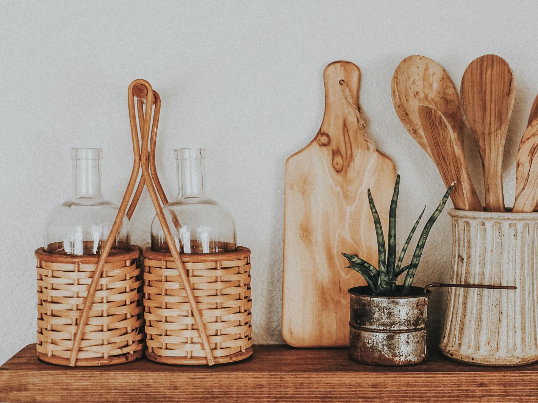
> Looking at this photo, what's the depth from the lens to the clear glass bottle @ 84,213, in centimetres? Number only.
84.5
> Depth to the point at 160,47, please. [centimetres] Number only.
93.1
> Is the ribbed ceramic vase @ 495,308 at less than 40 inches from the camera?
Yes
